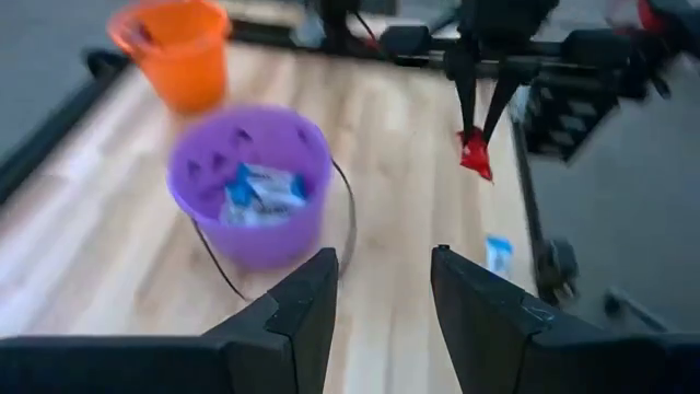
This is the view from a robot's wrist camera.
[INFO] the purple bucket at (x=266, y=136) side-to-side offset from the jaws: 125 mm left
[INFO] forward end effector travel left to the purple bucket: 366 mm
